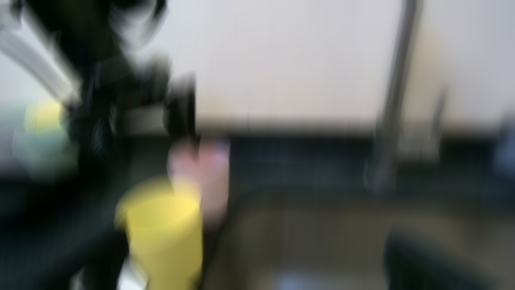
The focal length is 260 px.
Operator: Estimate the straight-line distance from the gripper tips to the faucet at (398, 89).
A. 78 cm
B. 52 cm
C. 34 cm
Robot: C
